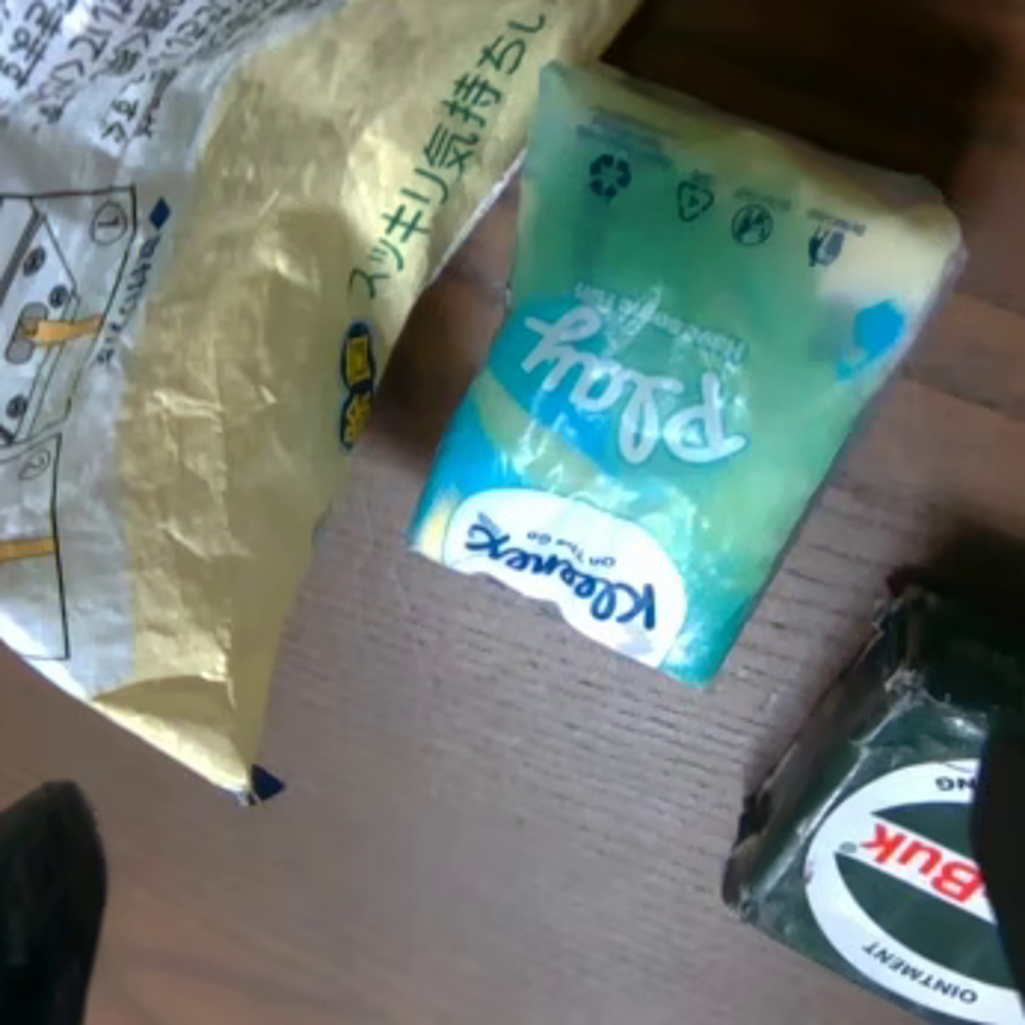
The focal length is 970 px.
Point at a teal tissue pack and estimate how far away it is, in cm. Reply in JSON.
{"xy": [679, 404], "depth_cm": 11.6}
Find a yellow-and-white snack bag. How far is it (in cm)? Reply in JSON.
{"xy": [164, 288], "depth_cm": 10.6}
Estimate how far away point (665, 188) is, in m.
0.11
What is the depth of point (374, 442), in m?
0.17
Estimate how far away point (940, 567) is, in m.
0.15
